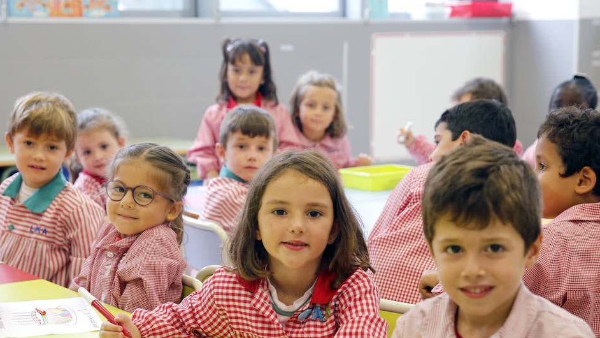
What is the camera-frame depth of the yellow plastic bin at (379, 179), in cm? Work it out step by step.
Edges: (339, 170), (410, 170)
Actual size across the view ≈ 33.7 cm
Size in pixels = 410 − 339 = 71 px
Focal length ≈ 880 px
Depth = focal length × actual size / size in pixels = 880 × 33.7 / 71 = 417.7 cm
